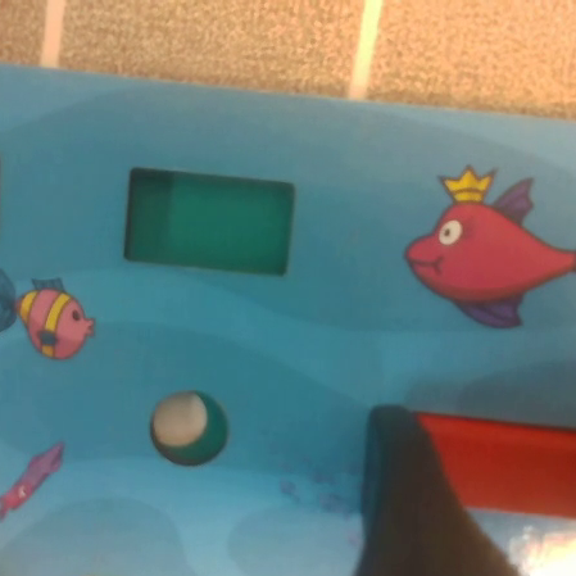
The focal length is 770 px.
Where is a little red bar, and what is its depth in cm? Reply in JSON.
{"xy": [515, 463], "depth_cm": 11.7}
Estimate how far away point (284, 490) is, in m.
0.128
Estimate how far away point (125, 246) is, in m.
0.120
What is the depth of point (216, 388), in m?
0.124
